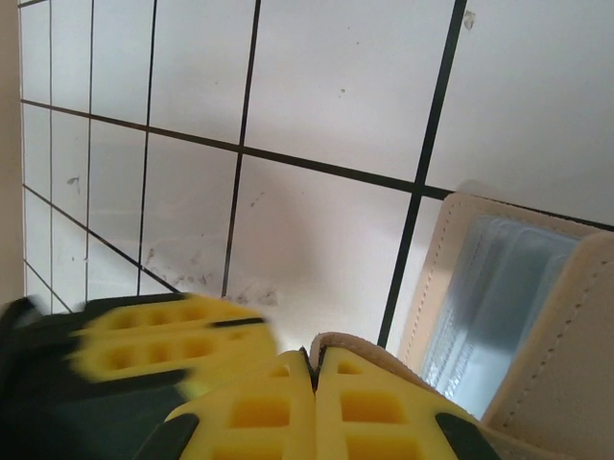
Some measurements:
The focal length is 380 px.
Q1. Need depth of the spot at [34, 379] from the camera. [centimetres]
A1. Close to 11 cm.

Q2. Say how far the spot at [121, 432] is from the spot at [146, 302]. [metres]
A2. Roughly 0.05 m in a straight line.

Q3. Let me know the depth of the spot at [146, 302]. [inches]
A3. Somewhere near 6 in.

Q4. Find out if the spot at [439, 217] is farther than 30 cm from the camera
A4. nope

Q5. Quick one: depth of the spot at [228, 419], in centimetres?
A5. Looks like 7 cm.

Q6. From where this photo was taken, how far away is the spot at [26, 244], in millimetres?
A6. Somewhere near 481 mm.

